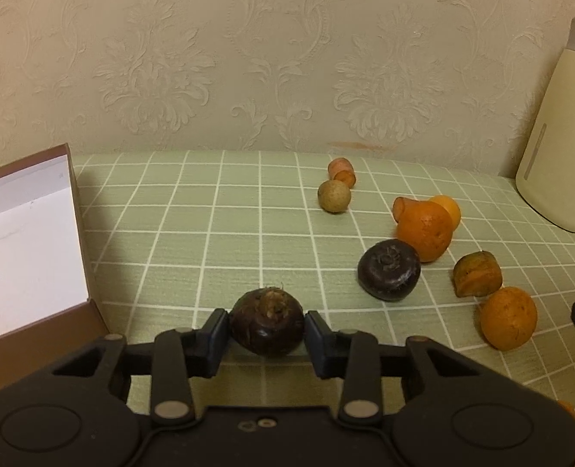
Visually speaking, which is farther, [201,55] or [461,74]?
[461,74]

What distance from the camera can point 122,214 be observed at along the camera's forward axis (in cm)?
23.8

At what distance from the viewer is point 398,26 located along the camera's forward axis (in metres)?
0.284

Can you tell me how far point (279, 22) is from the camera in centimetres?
27.9

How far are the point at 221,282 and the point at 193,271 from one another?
0.021 metres

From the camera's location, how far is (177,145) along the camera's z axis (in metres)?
0.351

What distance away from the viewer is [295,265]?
8.34 inches

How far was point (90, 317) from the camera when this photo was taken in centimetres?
11.8

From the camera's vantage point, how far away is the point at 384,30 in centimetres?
28.7

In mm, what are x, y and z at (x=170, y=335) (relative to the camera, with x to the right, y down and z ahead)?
(-37, 33, 95)

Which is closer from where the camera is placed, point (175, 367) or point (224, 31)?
point (175, 367)

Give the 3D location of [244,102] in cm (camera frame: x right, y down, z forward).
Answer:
(-4.6, -14.3, 33.0)

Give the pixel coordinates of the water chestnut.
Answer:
(267, 327)

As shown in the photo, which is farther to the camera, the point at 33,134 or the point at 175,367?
the point at 33,134

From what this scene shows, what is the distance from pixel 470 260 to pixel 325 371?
5.76 inches

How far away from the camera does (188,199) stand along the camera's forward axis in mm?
261

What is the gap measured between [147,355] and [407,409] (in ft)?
0.253

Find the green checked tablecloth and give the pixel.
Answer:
(207, 225)

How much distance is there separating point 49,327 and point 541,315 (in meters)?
0.314

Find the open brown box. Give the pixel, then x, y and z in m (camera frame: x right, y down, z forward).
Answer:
(79, 225), at (-0.124, -0.006, 0.165)
